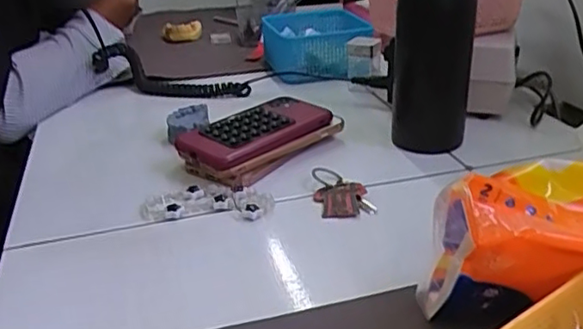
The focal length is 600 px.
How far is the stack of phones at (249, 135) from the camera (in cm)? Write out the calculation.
Edge pixels: (188, 173), (339, 116)
Actual size ~ 15.7 cm
Size in pixels = sqrt((339 - 188)**2 + (173 - 116)**2) = 161 px
Distance from the camera = focal length * actual size / size in pixels = 600 * 15.7 / 161 = 58.5 cm
